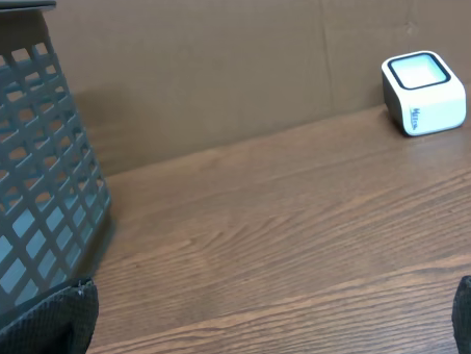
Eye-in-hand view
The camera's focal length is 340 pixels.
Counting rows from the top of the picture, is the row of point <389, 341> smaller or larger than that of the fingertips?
The row number is larger for point <389, 341>.

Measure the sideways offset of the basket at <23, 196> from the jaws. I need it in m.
Estimate: 0.208m left.

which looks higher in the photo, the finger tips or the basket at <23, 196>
The basket at <23, 196> is higher in the photo.

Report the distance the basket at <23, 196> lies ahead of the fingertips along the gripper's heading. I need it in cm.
17.4cm ahead.

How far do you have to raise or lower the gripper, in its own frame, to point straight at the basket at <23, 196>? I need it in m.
Move the gripper 0.068m down.

